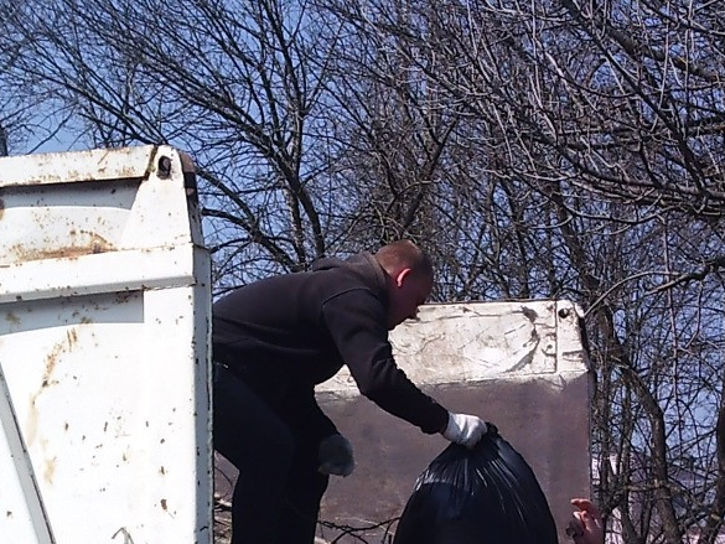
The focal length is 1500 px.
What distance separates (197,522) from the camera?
11.0 feet

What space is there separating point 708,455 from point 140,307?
8.27 metres

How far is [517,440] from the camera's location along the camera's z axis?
5.47 metres

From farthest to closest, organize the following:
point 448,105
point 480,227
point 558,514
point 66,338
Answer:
point 480,227, point 448,105, point 558,514, point 66,338

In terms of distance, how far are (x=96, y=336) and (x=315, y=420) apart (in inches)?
51.9

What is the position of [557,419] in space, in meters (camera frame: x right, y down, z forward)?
(0.70, 0.53, 5.42)

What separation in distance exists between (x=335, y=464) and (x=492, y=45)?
111 inches

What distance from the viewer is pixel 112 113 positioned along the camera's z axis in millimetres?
14055

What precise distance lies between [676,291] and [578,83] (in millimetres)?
1335

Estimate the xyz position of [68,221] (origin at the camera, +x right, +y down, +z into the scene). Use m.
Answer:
(-0.70, -0.12, 3.56)

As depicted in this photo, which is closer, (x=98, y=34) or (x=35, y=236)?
(x=35, y=236)

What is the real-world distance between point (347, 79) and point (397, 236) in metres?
1.93

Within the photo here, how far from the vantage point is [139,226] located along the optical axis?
3496 millimetres

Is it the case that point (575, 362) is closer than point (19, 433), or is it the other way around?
point (19, 433)

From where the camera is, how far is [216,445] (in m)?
4.30

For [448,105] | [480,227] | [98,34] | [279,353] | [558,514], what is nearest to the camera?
[279,353]

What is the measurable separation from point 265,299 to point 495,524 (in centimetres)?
97

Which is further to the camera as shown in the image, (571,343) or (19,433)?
(571,343)

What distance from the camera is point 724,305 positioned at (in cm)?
676

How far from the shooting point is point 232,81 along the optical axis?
13747mm

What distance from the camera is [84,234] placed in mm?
3546

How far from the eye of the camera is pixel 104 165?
11.5ft

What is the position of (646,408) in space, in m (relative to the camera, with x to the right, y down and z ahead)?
(1.99, 0.96, 10.59)
